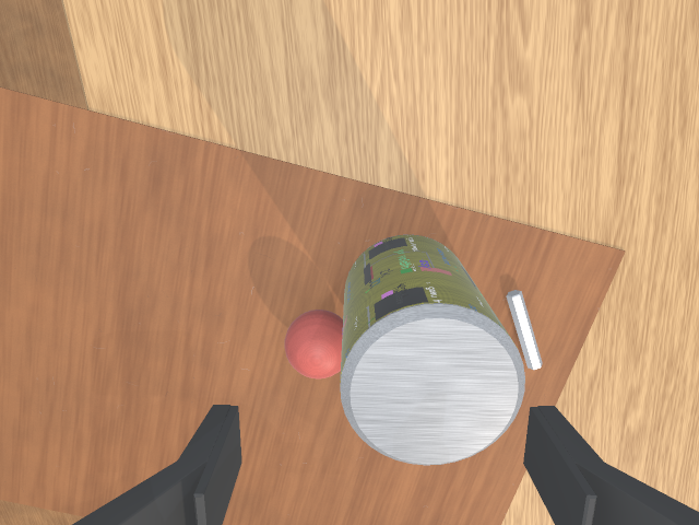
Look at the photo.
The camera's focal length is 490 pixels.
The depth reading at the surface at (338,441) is 33.2 cm.
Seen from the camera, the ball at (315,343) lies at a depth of 26.7 cm.
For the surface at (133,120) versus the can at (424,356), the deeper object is the surface at (133,120).
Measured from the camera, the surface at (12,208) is 28.4 cm away.
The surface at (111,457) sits 33.7 cm from the camera.
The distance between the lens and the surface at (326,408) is 32.4 cm.
